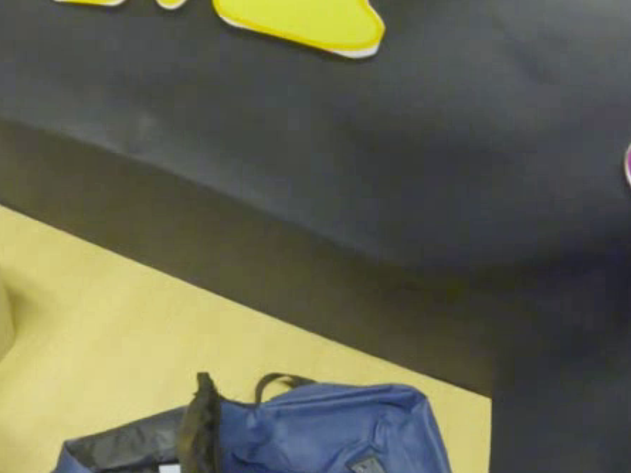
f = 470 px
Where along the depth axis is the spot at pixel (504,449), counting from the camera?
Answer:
Its depth is about 22.2 inches.
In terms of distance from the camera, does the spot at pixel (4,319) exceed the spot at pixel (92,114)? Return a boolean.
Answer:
false
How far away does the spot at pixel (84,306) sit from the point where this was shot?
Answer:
19.3 inches.
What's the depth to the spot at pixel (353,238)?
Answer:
Approximately 17.4 inches.
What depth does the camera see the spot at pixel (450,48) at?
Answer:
About 13.1 inches.
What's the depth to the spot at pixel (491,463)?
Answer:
The camera is 23.2 inches from the spot at pixel (491,463).
